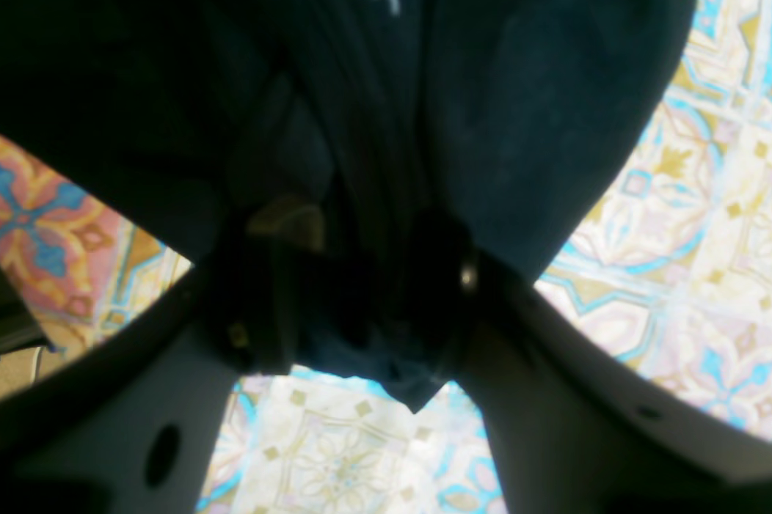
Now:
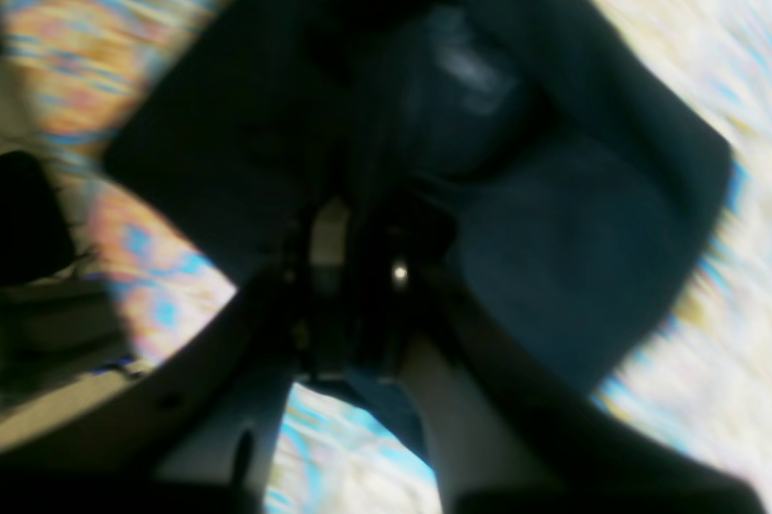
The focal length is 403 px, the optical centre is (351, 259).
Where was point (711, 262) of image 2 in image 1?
[673, 90]
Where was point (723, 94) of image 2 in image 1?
out of view
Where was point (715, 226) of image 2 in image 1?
[673, 44]
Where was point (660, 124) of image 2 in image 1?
out of view
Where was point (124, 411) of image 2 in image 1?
on the gripper
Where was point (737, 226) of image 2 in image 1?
[701, 41]
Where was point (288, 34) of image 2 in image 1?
out of view
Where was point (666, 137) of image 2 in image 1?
out of view
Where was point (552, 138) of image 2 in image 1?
out of view
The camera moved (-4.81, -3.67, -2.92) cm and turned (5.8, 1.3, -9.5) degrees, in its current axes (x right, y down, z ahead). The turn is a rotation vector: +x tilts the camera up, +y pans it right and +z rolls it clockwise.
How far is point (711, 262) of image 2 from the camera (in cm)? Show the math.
In image 1: (673, 90)
Lens distortion: small
Without the rotation = (673, 90) rotated by (-5.8, -1.3, 9.5) degrees = (668, 190)
Shift in y = 190 - 262 = -72 px
Pixels from centre = 190 - 259 = -69 px
Depth = (focal length · move down - pixels from centre · move ahead) / shift = (403 · (-3.67) - (-69) · (-2.92)) / (-72) = (-1479.01 - 201.48) / (-72) = -1680.49 / (-72) = 23.3 cm
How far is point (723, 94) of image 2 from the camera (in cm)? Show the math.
In image 1: out of view, so can't triangulate
Estimated depth ≈ 23.1 cm
